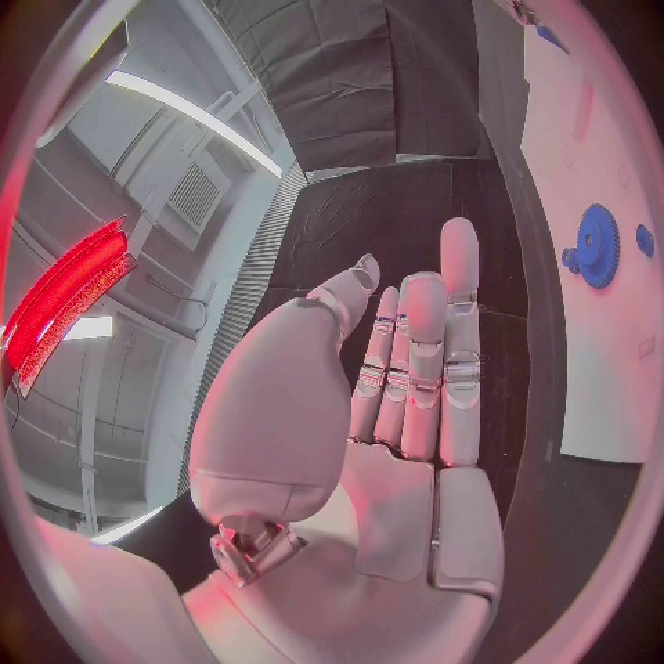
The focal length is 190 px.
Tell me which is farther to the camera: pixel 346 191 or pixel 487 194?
pixel 346 191

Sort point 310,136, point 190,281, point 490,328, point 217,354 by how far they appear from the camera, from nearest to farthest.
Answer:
point 490,328
point 310,136
point 217,354
point 190,281

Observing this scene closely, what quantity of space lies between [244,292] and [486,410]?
172.4cm

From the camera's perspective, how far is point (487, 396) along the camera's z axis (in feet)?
1.778

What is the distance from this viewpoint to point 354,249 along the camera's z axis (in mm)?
985

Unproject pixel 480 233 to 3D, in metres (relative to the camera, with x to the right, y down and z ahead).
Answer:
(0.681, -0.374, 0.673)

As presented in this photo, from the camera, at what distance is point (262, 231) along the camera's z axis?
1695 millimetres

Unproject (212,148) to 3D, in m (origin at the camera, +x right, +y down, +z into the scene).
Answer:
(-1.420, -1.710, 1.489)

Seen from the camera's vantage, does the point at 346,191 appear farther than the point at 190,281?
No

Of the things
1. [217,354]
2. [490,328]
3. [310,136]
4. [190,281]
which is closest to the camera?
[490,328]

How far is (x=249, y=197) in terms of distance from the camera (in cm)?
190.3

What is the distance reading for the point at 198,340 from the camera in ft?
4.790

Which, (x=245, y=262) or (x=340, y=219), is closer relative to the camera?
(x=340, y=219)

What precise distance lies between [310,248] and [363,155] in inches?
23.91

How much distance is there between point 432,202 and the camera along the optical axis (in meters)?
0.810

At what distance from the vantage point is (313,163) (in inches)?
47.23

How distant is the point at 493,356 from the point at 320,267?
953 mm

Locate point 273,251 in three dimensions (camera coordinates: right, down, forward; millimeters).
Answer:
(-531, -565, 1507)

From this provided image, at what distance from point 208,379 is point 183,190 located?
157.5cm

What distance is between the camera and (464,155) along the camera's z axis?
0.730 m

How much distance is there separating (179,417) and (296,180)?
2.148m

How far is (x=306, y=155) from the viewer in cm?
114.6

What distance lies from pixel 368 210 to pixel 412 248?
0.356 meters
